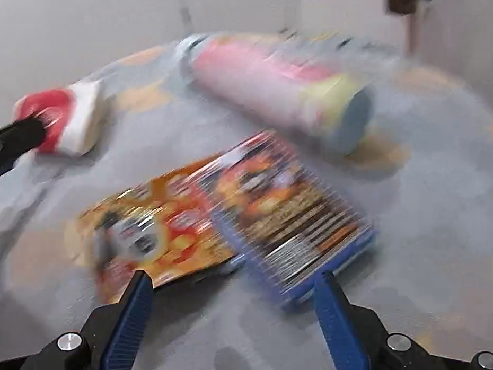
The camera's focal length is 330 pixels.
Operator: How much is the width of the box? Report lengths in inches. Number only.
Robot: 2.2
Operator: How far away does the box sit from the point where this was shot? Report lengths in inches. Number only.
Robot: 6.3
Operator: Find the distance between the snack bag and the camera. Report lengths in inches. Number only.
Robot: 6.7
